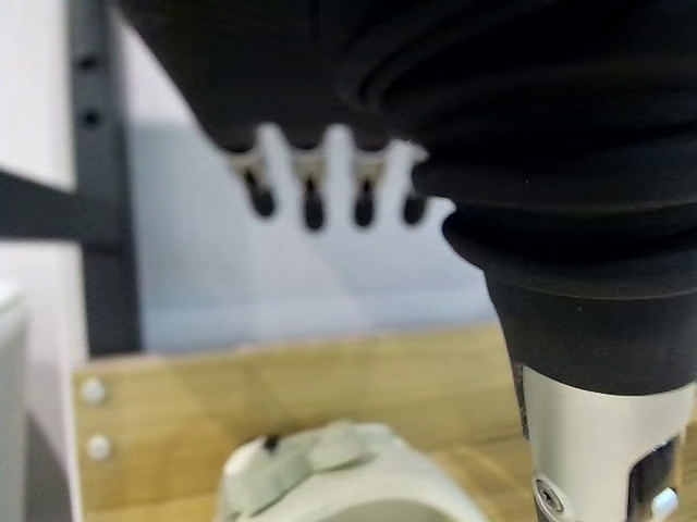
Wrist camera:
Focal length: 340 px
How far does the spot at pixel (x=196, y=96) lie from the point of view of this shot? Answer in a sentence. The spot at pixel (x=196, y=96) is at a depth of 8.3 centimeters.
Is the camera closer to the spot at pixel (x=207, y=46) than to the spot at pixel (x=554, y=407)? yes
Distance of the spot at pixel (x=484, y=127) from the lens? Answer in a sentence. The z-distance from the camera to the spot at pixel (x=484, y=127) is 6.2 centimeters.
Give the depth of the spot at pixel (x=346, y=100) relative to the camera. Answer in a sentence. The camera's distance to the spot at pixel (x=346, y=100) comes out to 7.6 centimeters.
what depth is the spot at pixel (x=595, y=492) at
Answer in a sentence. From the lens, the spot at pixel (x=595, y=492) is about 9.4 centimeters away.
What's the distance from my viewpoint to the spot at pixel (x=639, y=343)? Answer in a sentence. From the lens, the spot at pixel (x=639, y=343) is about 7.4 centimeters away.
